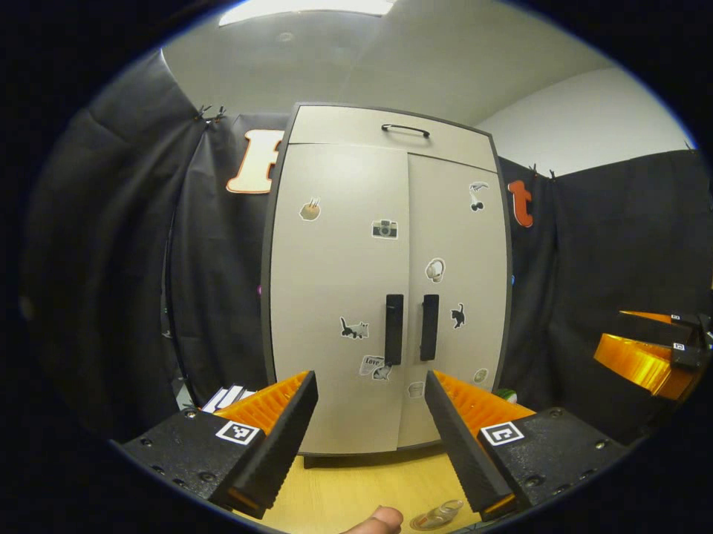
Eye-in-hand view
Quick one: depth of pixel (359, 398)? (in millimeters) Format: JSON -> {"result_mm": 390}
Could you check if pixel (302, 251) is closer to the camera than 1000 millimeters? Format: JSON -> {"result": true}
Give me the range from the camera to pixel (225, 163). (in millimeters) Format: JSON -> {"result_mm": 694}
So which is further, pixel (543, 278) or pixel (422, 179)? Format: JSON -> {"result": "pixel (543, 278)"}
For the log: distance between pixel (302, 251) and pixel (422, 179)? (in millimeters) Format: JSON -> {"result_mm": 280}
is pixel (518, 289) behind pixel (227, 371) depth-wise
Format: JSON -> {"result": true}
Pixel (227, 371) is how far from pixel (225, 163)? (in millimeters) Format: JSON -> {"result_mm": 838}
